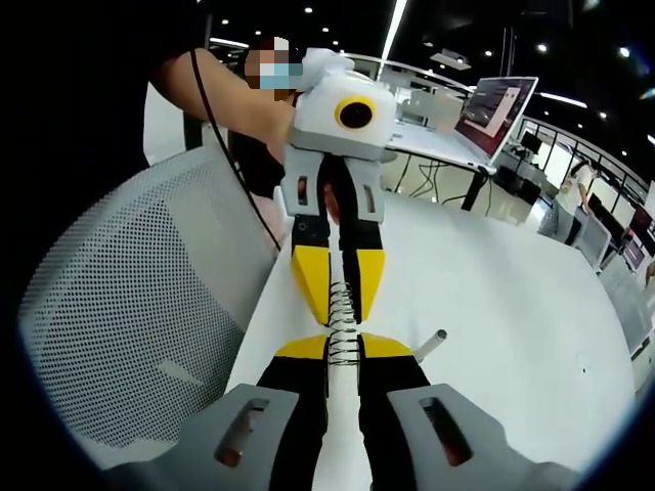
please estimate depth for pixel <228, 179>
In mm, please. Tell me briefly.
In camera coordinates, pixel <228, 179> has a depth of 220 mm.

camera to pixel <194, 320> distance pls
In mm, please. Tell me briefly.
The camera sees pixel <194, 320> at a depth of 165 mm.

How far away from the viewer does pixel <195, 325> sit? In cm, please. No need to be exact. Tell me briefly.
Along the camera's viewing axis, pixel <195, 325> is 16 cm out.

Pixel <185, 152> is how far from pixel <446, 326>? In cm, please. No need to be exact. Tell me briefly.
Pixel <446, 326> and pixel <185, 152> are 36 cm apart.

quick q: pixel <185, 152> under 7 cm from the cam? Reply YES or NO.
NO

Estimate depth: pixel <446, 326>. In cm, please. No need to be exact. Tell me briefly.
Along the camera's viewing axis, pixel <446, 326> is 24 cm out.

